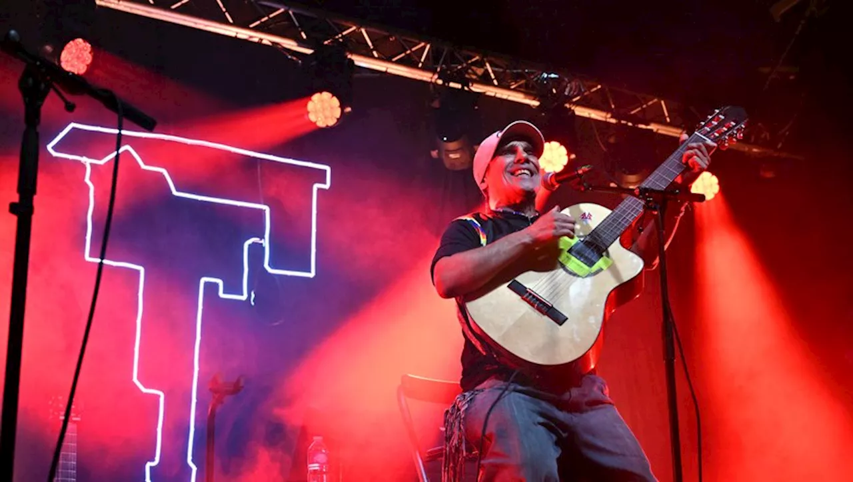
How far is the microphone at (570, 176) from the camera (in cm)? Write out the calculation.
Opposite edges: (541, 179), (592, 168)
Real span across the line of sight ≈ 22.7 cm
Apparent span = √((592 − 541)² + (179 − 168)²) = 52 px
Focal length ≈ 770 px
Depth = focal length × real span / apparent span = 770 × 22.7 / 52 = 336.1 cm
